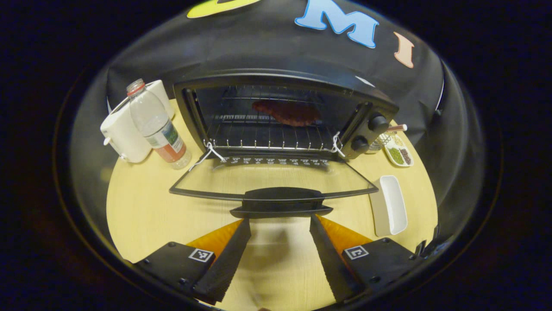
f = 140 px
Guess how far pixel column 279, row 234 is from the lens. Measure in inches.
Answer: Approximately 7.4 inches
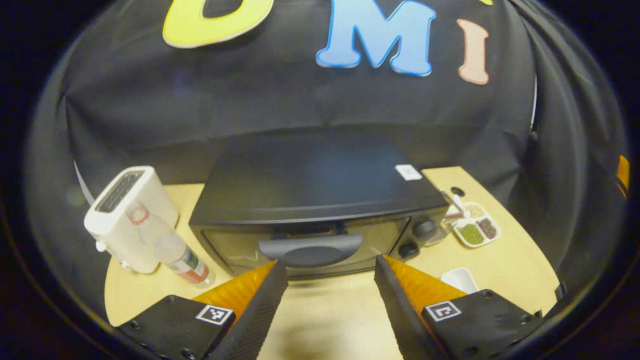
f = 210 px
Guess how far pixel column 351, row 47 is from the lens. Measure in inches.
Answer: Approximately 17.2 inches
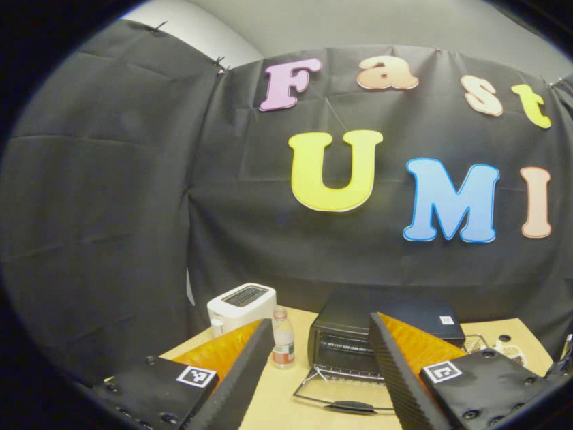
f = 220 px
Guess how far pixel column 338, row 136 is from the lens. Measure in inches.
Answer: Approximately 29.2 inches
